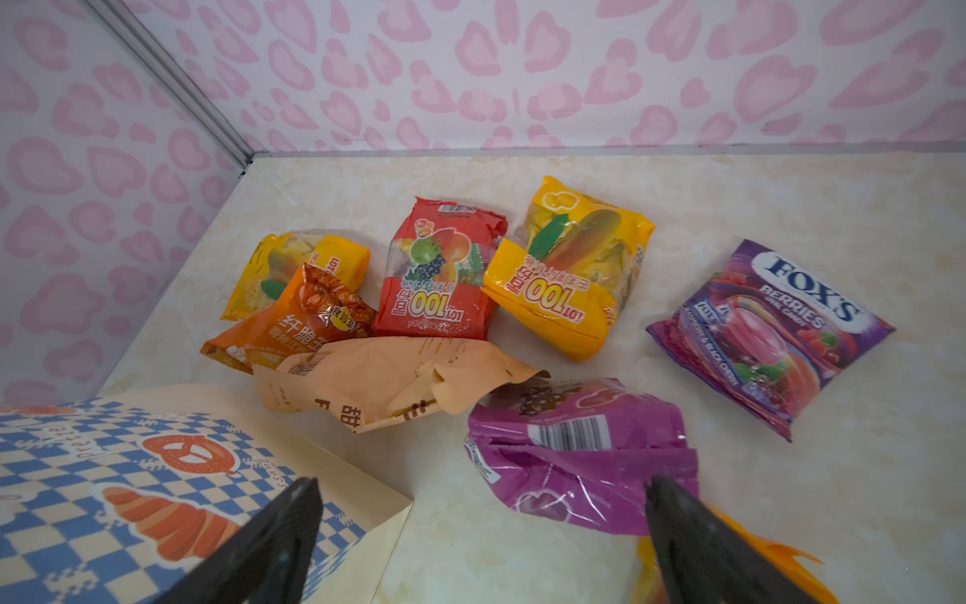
From the camera's view, which way would the purple packet at 568,447 have to be slid to move it toward the gripper, right or left?

left

Suppose the tan paper packet at 380,382 is dragged straight away from the yellow packet at 561,282. Which way does it move in the camera's view, right or left?

left

Does moving the large tan-orange snack packet at 320,313 to the image centre require decreasing its x-coordinate?

no

Towing the large tan-orange snack packet at 320,313 and the purple packet at 568,447 away from the lens together, is the large tan-orange snack packet at 320,313 the trailing one?

no

Suppose the large tan-orange snack packet at 320,313 is centered in the frame; which way should the camera turn to center the yellow packet at 561,282 instead, right or left?

right

If a right-to-left scan line sweeps across the photo, does it pass the gripper before or after the tan paper packet at 380,382?

before

